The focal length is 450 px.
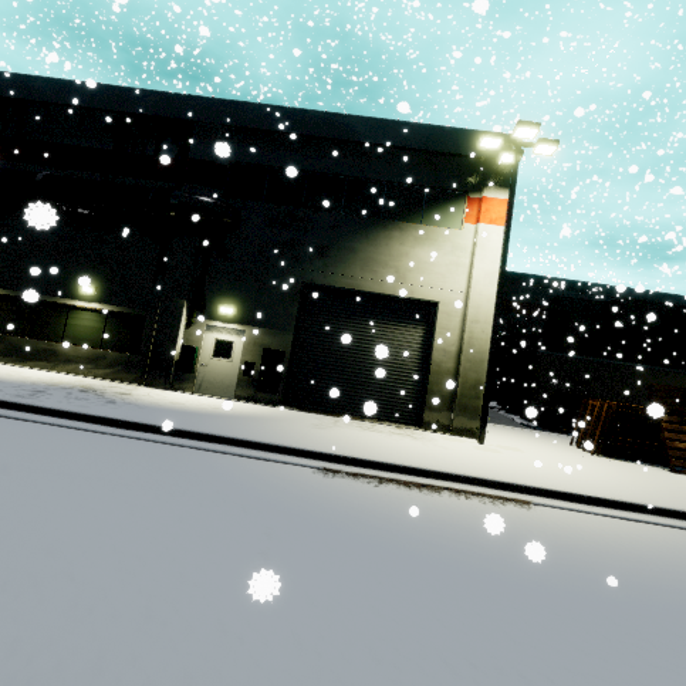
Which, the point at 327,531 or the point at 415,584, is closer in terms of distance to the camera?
the point at 415,584

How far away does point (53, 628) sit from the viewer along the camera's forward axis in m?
3.82

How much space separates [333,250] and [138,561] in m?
13.0

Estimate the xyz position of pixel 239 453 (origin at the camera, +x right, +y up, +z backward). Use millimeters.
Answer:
(-2082, -2231, -9697)

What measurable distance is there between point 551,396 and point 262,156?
56.3 ft

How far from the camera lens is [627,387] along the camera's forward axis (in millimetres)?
21449

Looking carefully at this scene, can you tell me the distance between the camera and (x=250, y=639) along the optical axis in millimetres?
3952

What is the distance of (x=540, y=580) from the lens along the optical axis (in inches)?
224

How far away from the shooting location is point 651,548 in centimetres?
737

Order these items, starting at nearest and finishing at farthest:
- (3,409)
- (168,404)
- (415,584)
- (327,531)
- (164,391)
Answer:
(415,584) → (327,531) → (3,409) → (168,404) → (164,391)

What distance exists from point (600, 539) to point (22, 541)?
26.5ft

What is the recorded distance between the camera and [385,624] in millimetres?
4385

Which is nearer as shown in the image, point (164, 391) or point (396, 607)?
point (396, 607)

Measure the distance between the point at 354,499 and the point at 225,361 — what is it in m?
10.2

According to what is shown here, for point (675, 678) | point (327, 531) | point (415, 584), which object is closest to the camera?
point (675, 678)

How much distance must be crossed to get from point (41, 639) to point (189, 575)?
1.35 m

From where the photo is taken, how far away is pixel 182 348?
55.2 feet

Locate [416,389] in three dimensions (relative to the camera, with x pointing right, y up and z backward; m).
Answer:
(2.71, -1.63, -16.35)

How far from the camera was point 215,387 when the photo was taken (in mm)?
16927

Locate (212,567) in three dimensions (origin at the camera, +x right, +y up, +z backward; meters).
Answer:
(-1.34, -2.32, -5.04)

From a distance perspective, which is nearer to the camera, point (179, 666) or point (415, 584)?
point (179, 666)

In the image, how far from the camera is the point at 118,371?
17.3 meters

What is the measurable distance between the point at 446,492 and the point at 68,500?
20.7ft
